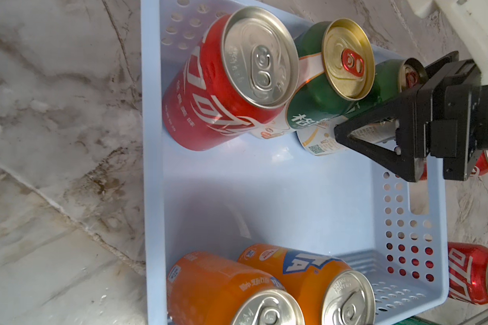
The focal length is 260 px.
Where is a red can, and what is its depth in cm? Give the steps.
Position in the image: (234, 85)
Opposite edges: (191, 53), (275, 116)
Apparent size = sqrt((275 - 191)^2 + (116 - 53)^2) = 105 px
Actual size: about 6.1 cm
Distance from the camera = focal length * actual size / apparent size = 260 * 6.1 / 105 = 15.1 cm
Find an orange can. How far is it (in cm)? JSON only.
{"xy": [236, 315], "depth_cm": 14.1}
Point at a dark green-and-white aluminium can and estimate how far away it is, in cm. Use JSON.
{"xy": [335, 52], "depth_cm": 18.1}
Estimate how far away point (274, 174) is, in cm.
29.1
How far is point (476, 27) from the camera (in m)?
0.167
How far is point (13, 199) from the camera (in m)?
0.187
